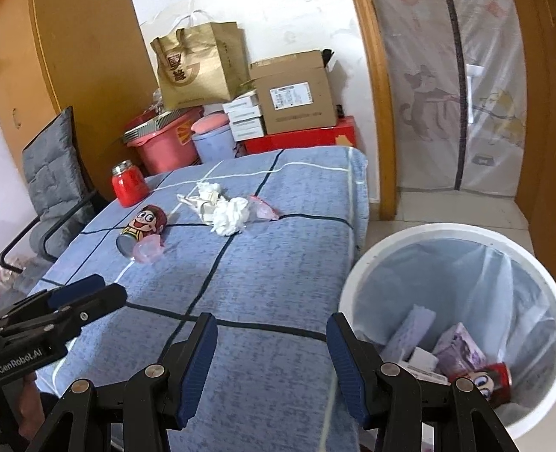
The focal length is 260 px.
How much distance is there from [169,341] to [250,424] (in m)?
0.11

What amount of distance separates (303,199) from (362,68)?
2.455 feet

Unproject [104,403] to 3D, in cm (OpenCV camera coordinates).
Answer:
(-5.4, 5.3, 5.4)

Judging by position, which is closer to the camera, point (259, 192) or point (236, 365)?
point (236, 365)

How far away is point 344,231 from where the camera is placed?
30.6 centimetres

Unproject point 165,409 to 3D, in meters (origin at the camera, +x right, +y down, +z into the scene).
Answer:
(-0.032, 0.051, 0.056)

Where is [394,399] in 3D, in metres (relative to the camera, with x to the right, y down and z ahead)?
(0.034, 0.048, 0.057)

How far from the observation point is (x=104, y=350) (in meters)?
0.22

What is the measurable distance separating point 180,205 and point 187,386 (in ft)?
1.43

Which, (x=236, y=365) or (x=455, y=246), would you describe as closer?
(x=236, y=365)

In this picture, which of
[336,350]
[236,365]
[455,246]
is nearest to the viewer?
[336,350]

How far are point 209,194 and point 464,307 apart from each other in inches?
16.49

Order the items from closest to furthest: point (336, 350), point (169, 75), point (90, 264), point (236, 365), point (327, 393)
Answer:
point (336, 350)
point (327, 393)
point (236, 365)
point (90, 264)
point (169, 75)

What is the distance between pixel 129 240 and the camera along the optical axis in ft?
1.08

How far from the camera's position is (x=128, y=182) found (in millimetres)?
546

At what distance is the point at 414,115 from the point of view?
3.486ft

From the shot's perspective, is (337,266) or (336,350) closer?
(336,350)

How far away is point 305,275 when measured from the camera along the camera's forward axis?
0.25 m

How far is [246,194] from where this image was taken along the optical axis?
0.44 metres

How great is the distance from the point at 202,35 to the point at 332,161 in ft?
2.11

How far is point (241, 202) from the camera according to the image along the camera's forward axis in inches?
13.21

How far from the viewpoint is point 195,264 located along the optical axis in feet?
1.02

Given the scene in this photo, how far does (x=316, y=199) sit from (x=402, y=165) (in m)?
1.10
